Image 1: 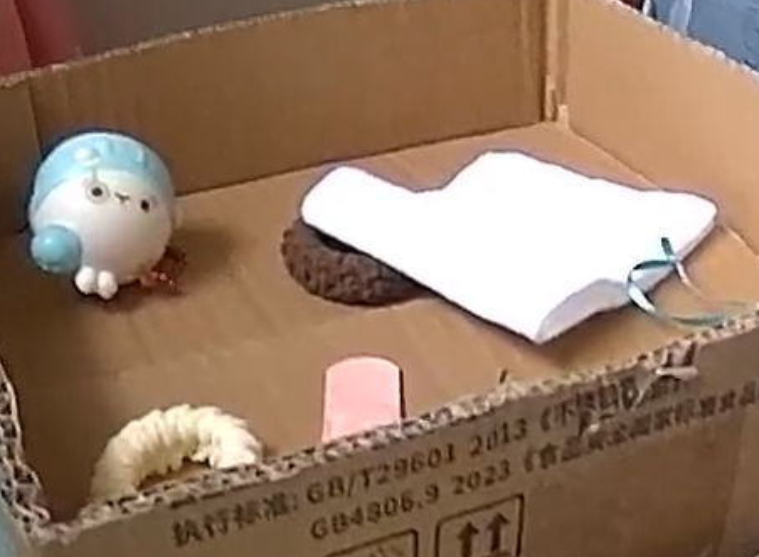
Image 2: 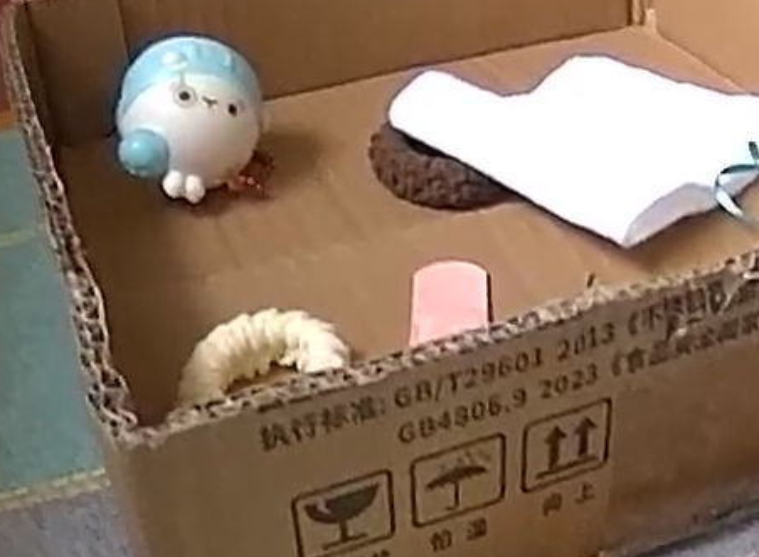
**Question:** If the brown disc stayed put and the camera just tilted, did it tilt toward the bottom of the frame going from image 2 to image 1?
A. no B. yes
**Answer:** A

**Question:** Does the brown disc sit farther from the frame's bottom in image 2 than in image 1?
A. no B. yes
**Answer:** B

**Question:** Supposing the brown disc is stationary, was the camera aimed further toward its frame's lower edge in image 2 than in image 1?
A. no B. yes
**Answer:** B

